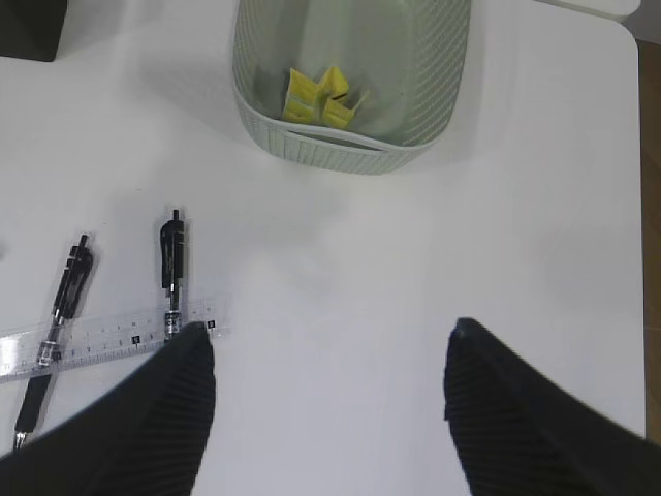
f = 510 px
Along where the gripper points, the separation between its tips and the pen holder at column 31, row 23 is 28.9 cm.
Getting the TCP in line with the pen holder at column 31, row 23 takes 20.1 cm left and 5.7 cm up.
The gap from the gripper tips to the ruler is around 27.4 cm.
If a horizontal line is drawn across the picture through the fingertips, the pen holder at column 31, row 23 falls above it.
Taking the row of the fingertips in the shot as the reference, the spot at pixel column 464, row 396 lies below it.
